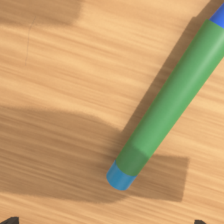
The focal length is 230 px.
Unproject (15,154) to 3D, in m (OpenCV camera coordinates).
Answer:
(-0.060, 0.026, 0.152)

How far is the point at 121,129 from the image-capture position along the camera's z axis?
128 millimetres

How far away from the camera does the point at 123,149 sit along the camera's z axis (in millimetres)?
122

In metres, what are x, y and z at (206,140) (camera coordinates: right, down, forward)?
(0.050, 0.015, 0.120)

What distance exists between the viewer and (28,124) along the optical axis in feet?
0.46

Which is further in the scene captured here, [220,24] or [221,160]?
[221,160]

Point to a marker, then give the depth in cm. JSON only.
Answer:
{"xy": [179, 90], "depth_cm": 9.7}

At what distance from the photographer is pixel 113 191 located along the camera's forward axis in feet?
0.48

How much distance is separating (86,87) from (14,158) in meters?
0.07

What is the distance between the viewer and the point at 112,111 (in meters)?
0.12

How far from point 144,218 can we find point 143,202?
1.3 centimetres

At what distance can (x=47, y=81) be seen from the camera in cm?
12.6

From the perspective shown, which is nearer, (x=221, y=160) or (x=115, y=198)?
(x=221, y=160)

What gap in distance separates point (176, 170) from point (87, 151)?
0.175 feet

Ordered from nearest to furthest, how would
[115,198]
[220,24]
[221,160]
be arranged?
[220,24] < [221,160] < [115,198]

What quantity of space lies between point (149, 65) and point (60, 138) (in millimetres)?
68

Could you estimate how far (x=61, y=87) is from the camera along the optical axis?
12.6 cm

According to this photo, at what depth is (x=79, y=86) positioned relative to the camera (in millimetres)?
124
